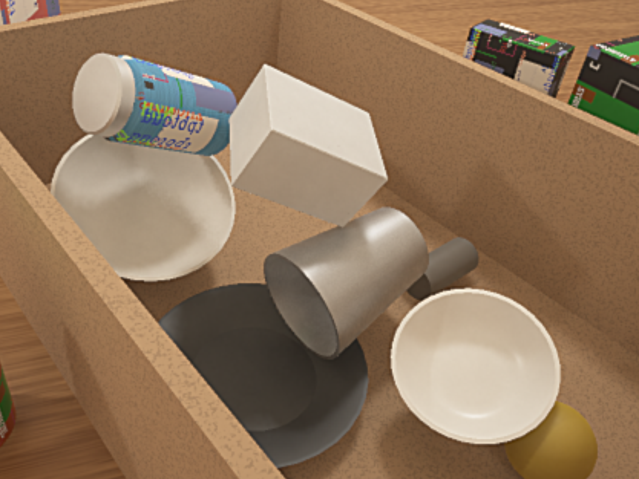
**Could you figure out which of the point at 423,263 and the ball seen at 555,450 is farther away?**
point at 423,263

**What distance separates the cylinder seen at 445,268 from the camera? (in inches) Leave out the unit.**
21.5

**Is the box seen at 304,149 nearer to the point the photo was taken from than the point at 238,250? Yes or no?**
yes

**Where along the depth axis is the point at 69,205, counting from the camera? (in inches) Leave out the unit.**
19.6

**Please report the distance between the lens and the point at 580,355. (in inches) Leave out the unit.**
20.7

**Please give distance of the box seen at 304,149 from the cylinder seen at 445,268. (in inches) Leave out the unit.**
7.9

